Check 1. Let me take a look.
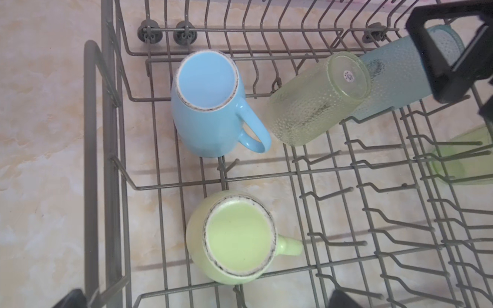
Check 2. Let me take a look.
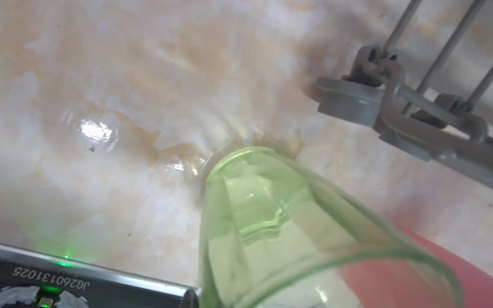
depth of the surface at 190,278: 17.3 cm
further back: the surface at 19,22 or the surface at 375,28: the surface at 375,28
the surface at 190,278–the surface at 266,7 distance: 16.5 cm
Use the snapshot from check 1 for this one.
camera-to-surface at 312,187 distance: 38.0 cm
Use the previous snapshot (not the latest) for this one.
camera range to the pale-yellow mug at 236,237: 18.7 cm
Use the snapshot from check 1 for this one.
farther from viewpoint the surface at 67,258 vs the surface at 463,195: the surface at 463,195
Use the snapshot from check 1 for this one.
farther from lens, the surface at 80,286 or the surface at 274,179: the surface at 274,179
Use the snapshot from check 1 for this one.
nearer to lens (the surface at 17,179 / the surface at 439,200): the surface at 17,179
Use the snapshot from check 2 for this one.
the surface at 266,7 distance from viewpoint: 12.4 cm
